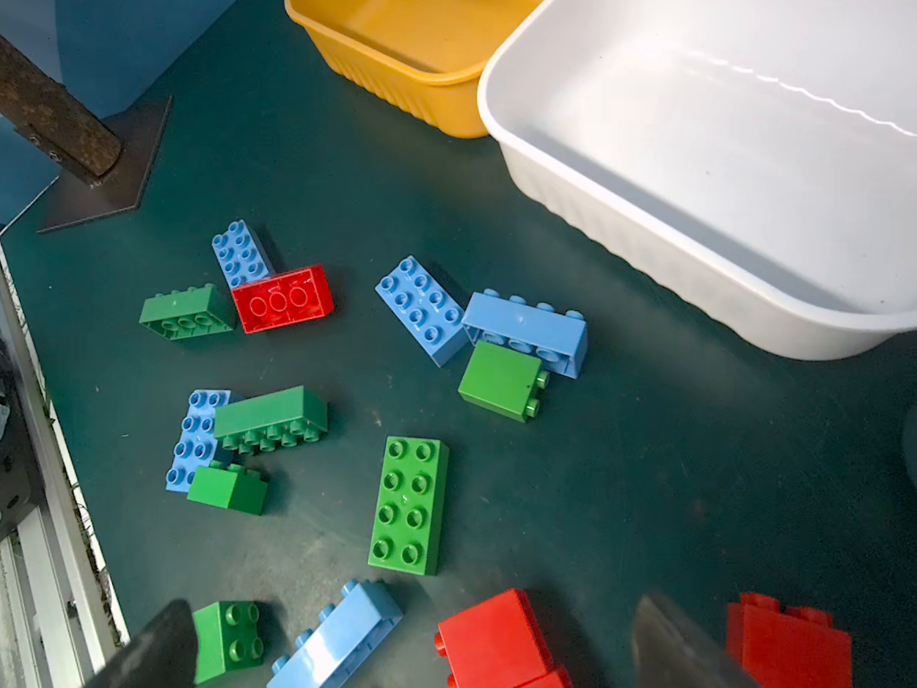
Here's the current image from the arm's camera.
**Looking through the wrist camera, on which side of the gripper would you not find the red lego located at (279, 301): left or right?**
Right.

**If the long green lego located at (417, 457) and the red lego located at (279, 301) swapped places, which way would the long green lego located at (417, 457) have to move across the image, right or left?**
Left.

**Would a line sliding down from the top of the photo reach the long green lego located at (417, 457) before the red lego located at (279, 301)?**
No.

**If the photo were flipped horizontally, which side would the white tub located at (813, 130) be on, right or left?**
Left.

